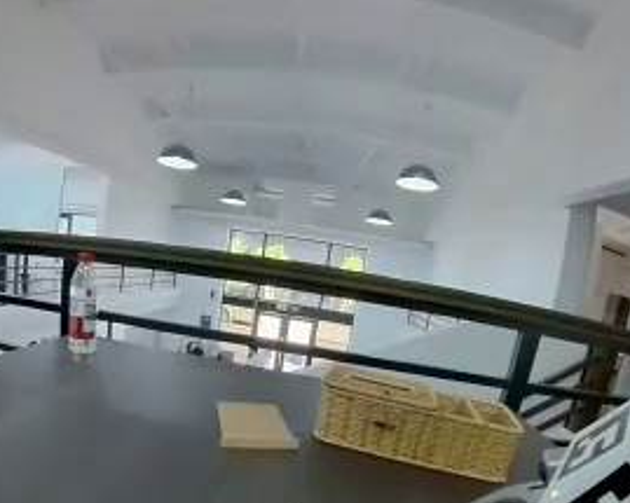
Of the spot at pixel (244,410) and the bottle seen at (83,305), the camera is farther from the bottle seen at (83,305).
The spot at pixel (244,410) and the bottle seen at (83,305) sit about 44.5 cm from each other.
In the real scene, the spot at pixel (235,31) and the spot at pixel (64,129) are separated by 253.2 cm, point to point.
